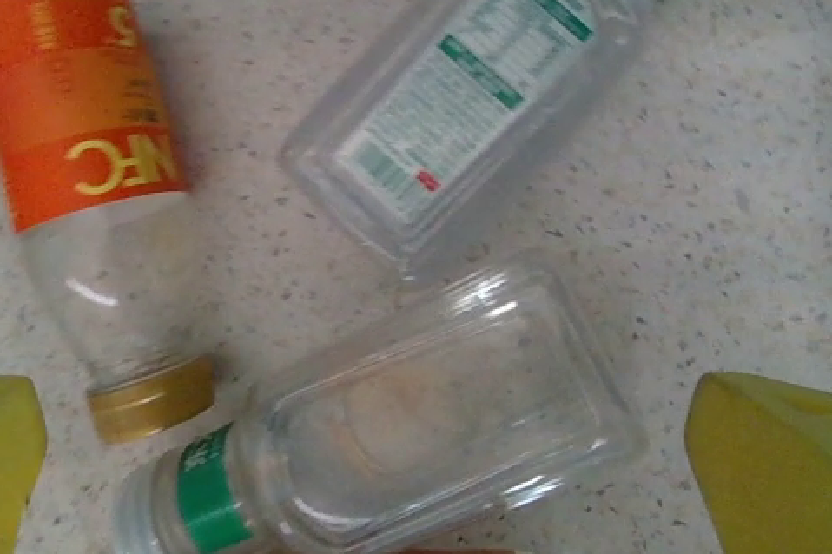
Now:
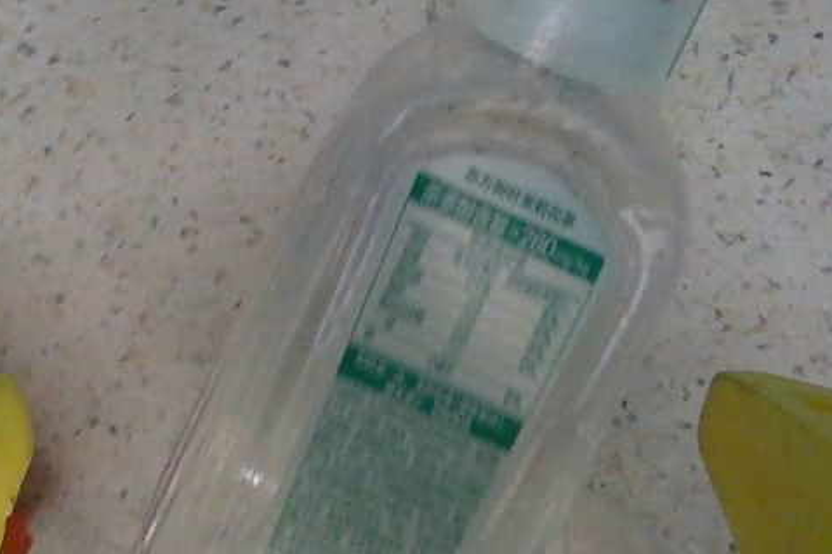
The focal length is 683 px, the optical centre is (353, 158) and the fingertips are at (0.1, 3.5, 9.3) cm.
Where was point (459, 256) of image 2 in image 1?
[517, 7]
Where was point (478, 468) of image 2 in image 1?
[494, 114]
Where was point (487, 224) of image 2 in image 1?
out of view
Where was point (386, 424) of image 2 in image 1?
[454, 78]
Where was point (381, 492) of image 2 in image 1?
[440, 111]
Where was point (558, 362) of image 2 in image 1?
[552, 74]
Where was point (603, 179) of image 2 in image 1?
out of view
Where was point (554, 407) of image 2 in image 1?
[544, 97]
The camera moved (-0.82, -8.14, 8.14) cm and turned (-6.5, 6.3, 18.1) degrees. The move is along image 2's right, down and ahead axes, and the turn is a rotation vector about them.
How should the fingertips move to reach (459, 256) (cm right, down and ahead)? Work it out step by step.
Same point in image 1: (517, 7)
Lens distortion: small
Without the rotation = (517, 7) rotated by (6.5, -6.3, -18.1) degrees = (377, -106)
Shift in y = -106 - 256 = -362 px
Pixels from centre = -106 - 158 = -264 px
Depth = (focal length * move down - pixels from centre * move ahead) / shift = (683 * (-8.14) - (-264) * 8.14) / (-362) = (-5559.62 - (-2148.96)) / (-362) = -3410.66 / (-362) = 9.4 cm
Right of the camera = (x - centre x) * depth / focal length = (459 - 353) * 9.4 / 683 = 1.5 cm
Down from the camera = (y - centre y) * depth / focal length = (256 - 158) * 9.4 / 683 = 1.3 cm
Offset = (right, down, depth) - fingertips = (1.5, 1.3, 9.4) - (0.1, 3.5, 9.3) = (1.4, -2.2, 0.1) cm
If I closed now, would that point be between the fingertips? no
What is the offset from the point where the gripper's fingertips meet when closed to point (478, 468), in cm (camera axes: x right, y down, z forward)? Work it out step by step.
Same point in image 1: (494, 114)
Lens distortion: small
Without the rotation = (494, 114) rotated by (6.5, -6.3, -18.1) degrees = (387, 8)
Shift in y = 8 - 468 = -460 px
Pixels from centre = 8 - 158 = -150 px
Depth = (focal length * move down - pixels from centre * move ahead) / shift = (683 * (-8.14) - (-150) * 8.14) / (-460) = (-5559.62 - (-1221)) / (-460) = -4338.62 / (-460) = 9.4 cm
Right of the camera = (x - centre x) * depth / focal length = (478 - 353) * 9.4 / 683 = 1.7 cm
Down from the camera = (y - centre y) * depth / focal length = (468 - 158) * 9.4 / 683 = 4.3 cm
Offset = (right, down, depth) - fingertips = (1.7, 4.3, 9.4) - (0.1, 3.5, 9.3) = (1.6, 0.8, 0.1) cm
If I closed now, would that point be between the fingertips? yes
